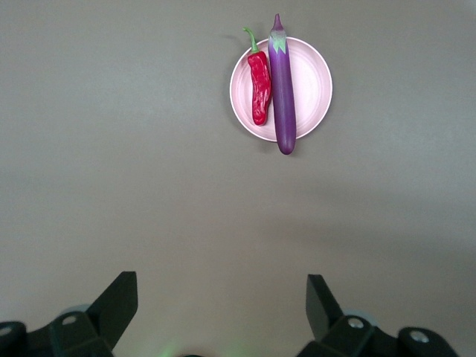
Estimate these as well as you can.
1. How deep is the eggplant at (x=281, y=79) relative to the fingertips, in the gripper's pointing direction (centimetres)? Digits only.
38.0
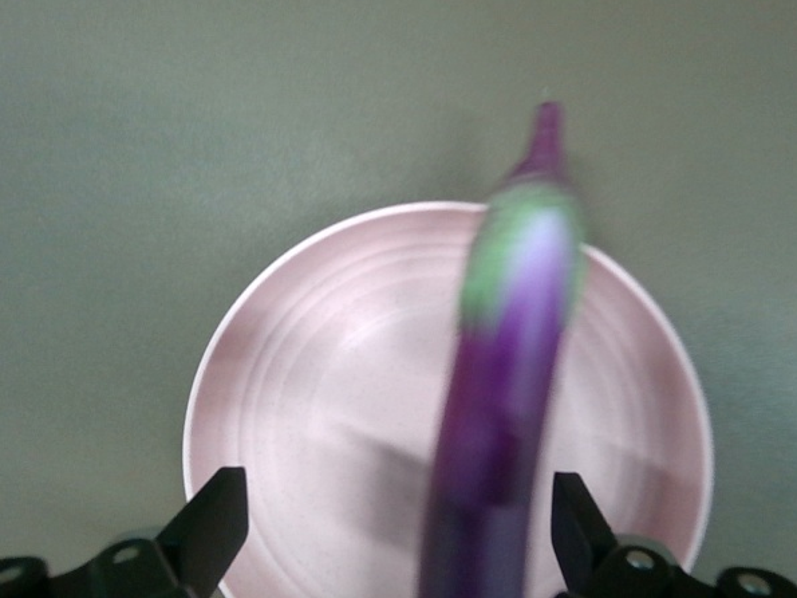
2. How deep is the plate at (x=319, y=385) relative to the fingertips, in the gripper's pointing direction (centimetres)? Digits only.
5.1
